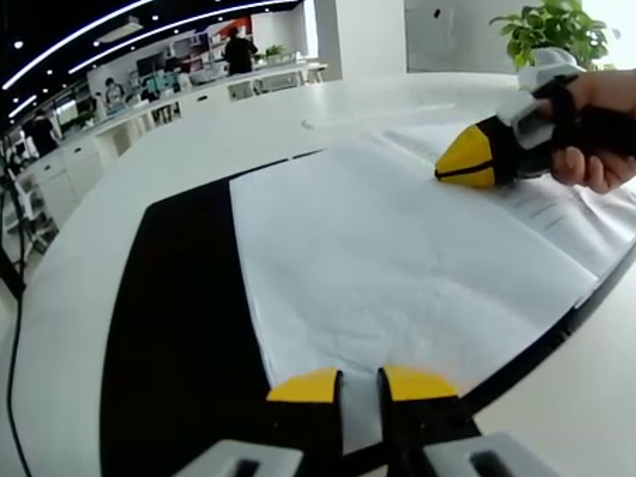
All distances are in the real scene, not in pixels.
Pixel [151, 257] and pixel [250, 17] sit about 7003 mm from each other.
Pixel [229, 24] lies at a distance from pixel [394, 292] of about 7103 mm.
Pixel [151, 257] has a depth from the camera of 229 mm.
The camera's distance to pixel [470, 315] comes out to 129 mm.
